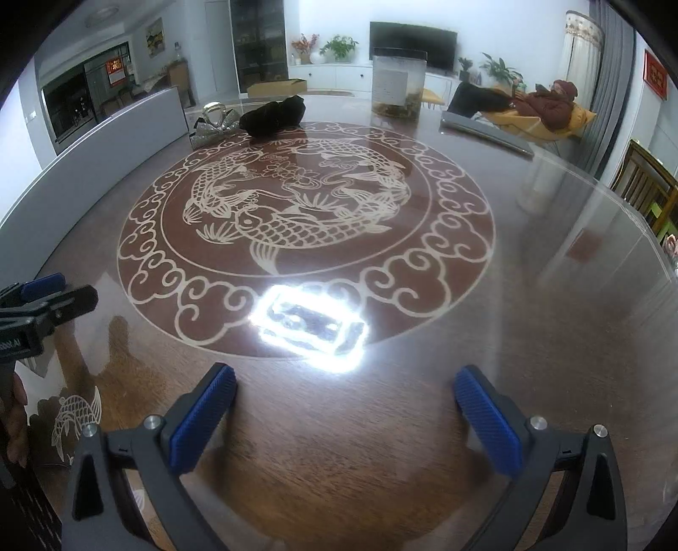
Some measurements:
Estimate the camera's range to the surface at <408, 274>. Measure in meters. Maybe 0.150 m.
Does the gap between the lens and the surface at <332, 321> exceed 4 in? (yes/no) yes
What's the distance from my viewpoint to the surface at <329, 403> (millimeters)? Approximately 107 mm.
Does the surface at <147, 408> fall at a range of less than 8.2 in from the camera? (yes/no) yes
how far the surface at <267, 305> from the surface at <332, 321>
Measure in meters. Straight line: 0.037 m.
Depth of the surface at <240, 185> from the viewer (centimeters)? It's roughly 21.4 cm from the lens.
